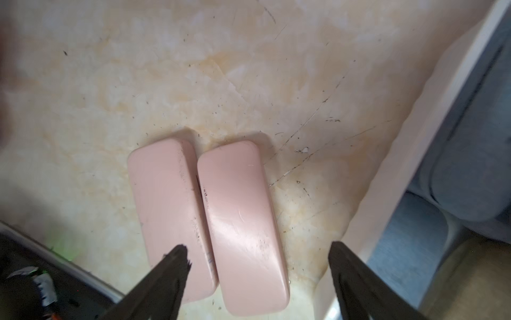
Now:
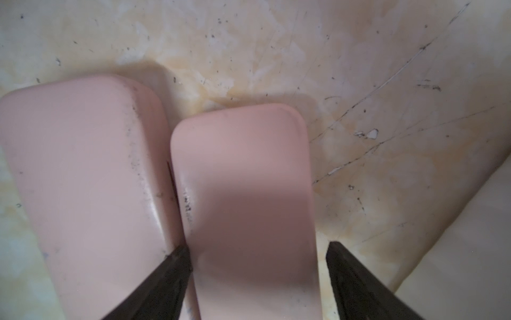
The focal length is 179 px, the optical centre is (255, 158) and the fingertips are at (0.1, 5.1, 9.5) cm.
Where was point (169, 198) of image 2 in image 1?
[197, 191]
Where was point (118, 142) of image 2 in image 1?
[175, 166]
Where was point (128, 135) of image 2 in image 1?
[179, 162]
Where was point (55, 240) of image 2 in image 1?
[147, 215]
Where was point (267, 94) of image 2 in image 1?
[244, 136]
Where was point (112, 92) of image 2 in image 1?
[172, 145]
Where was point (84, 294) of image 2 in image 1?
[158, 245]
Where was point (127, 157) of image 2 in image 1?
[178, 172]
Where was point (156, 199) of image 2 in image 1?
[191, 191]
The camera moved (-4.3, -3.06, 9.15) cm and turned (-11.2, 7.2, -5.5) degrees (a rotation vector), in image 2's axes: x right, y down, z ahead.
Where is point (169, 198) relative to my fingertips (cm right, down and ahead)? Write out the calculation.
Match in image 1: (197, 191)
Lens distortion: small
With the camera's turn undone = (197, 191) rotated by (11.2, -7.2, 5.5) degrees = (171, 149)
Shift in y = 149 − 198 = -49 px
Pixels from centre = 149 − 158 = -9 px
Depth = (focal length × move down − pixels from centre × move ahead) / shift = (179 × (-3.06) − (-9) × 9.15) / (-49) = (-547.74 − (-82.35)) / (-49) = -465.39 / (-49) = 9.5 cm
Right of the camera = (x − centre x) × depth / focal length = (169 − 255) × 9.5 / 179 = -4.6 cm
Down from the camera = (y − centre y) × depth / focal length = (198 − 158) × 9.5 / 179 = 2.1 cm
From the fingertips = (right, down, depth) − fingertips = (-4.6, 2.1, 9.5) − (0.1, 5.1, 9.5) = (-4.7, -3.0, 0.0) cm
Between the fingers? no
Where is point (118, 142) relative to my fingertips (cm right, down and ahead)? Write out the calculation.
Match in image 1: (175, 166)
Lens distortion: small
With the camera's turn undone = (175, 166) rotated by (11.2, -7.2, 5.5) degrees = (146, 121)
Shift in x = 146 − 118 = 28 px
Pixels from centre = 146 − 255 = -109 px
Depth = (focal length × move right − pixels from centre × move ahead) / shift = (179 × (-4.3) − (-109) × 9.15) / 28 = (-769.7 − (-997.35)) / 28 = 227.65 / 28 = 8.1 cm
Right of the camera = (x − centre x) × depth / focal length = (118 − 255) × 8.1 / 179 = -6.2 cm
Down from the camera = (y − centre y) × depth / focal length = (142 − 158) × 8.1 / 179 = -0.7 cm
From the fingertips = (right, down, depth) − fingertips = (-6.2, -0.7, 8.1) − (0.1, 5.1, 9.5) = (-6.3, -5.8, -1.4) cm
Between the fingers? no
